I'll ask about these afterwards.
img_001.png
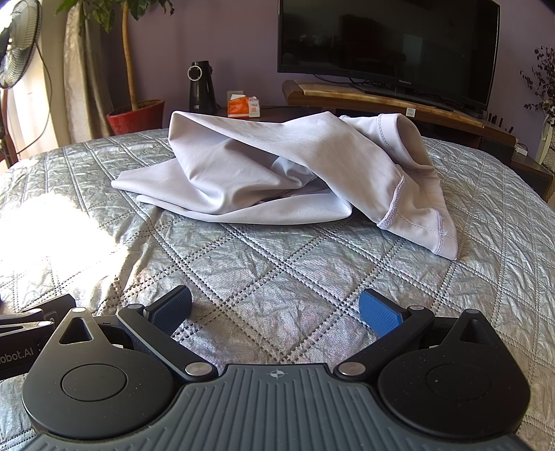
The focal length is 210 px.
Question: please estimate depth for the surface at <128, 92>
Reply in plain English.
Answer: In camera coordinates, the surface at <128, 92> has a depth of 0.91 m.

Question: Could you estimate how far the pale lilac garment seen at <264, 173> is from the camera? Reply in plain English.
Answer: The depth of the pale lilac garment seen at <264, 173> is 0.19 m.

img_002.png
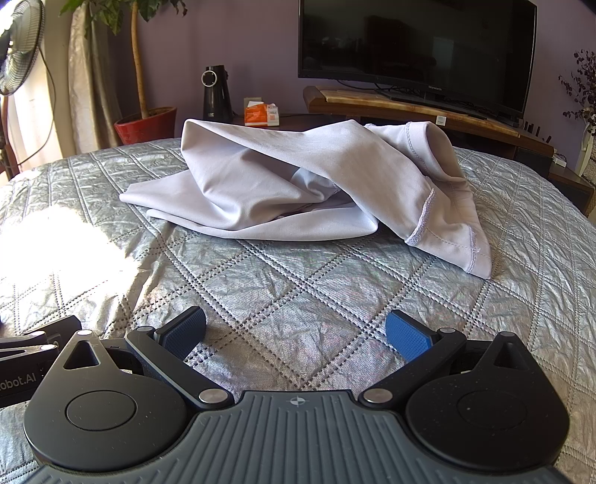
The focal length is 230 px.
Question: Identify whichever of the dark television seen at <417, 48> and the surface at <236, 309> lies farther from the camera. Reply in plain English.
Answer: Comparing how far the dark television seen at <417, 48> and the surface at <236, 309> are from the camera, the farther is the dark television seen at <417, 48>.

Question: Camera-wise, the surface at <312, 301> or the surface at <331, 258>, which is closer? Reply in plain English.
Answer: Of the surface at <312, 301> and the surface at <331, 258>, the camera is closer to the surface at <312, 301>.

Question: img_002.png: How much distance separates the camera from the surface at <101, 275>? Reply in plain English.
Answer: The camera's distance to the surface at <101, 275> comes out to 0.16 m.

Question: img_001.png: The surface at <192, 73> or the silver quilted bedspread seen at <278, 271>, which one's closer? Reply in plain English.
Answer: Measured from the camera, the closer of the silver quilted bedspread seen at <278, 271> and the surface at <192, 73> is the silver quilted bedspread seen at <278, 271>.

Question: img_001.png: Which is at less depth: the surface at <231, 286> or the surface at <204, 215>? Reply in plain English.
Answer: Between the surface at <231, 286> and the surface at <204, 215>, the one closer to the camera is the surface at <231, 286>.

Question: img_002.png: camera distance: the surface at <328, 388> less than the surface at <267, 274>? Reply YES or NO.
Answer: YES

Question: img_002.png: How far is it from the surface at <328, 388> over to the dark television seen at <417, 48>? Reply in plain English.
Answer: distance from the surface at <328, 388> to the dark television seen at <417, 48> is roughly 1.06 m

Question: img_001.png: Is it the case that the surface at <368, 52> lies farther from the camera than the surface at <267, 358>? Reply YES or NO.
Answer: YES

